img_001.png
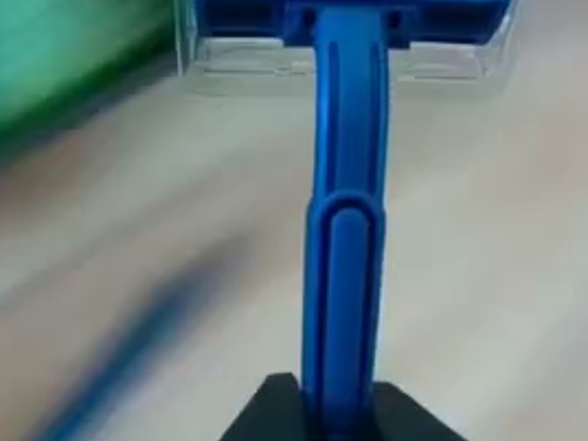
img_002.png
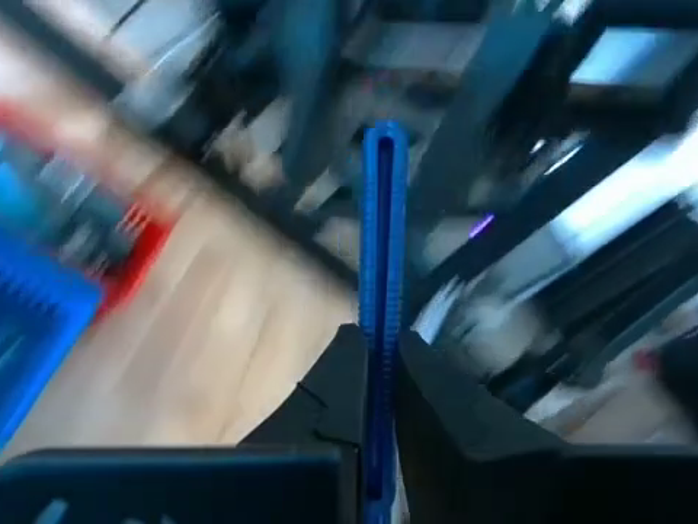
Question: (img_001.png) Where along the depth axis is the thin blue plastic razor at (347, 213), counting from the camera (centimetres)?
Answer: 9.1

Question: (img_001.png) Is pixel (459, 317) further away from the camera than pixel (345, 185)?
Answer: Yes

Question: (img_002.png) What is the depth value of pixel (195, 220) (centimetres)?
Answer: 49.7

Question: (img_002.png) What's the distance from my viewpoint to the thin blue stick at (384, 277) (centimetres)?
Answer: 9.6

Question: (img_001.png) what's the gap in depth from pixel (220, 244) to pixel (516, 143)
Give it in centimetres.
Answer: 6.6

